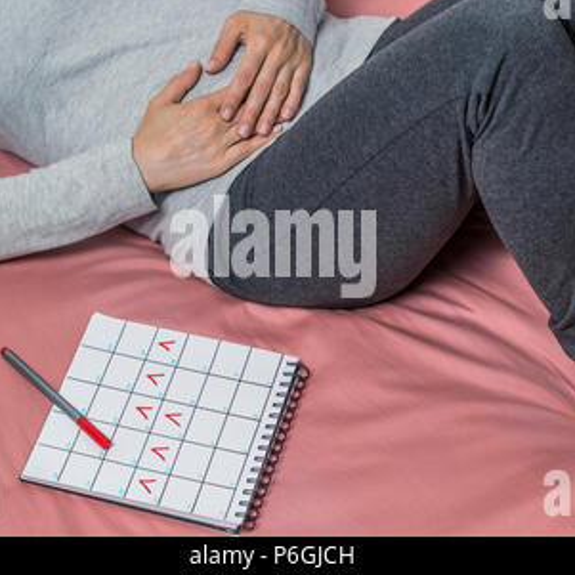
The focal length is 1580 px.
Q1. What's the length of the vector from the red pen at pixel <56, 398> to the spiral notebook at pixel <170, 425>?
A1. Close to 0.11 m.

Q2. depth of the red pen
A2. Maybe 1.43 m.

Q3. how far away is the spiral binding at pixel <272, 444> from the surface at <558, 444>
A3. Approximately 0.26 m.

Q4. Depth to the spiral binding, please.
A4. It's about 1.41 m away.

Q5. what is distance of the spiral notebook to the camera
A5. 1.43 m.

